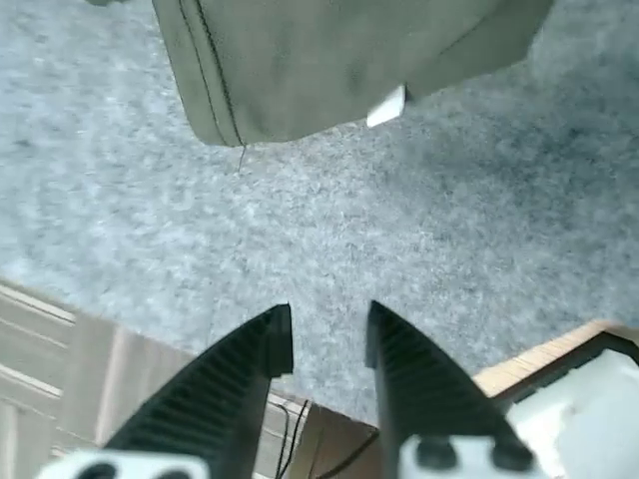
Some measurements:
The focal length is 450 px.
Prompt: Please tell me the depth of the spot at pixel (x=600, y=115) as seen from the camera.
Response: ~0.168 meters

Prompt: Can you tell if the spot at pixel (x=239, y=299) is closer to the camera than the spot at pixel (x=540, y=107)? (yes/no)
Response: no

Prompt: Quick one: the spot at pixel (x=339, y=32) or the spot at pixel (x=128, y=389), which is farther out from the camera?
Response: the spot at pixel (x=128, y=389)

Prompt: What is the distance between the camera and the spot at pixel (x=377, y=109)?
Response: ~0.184 meters

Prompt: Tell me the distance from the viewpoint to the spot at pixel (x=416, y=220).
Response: ~0.192 meters

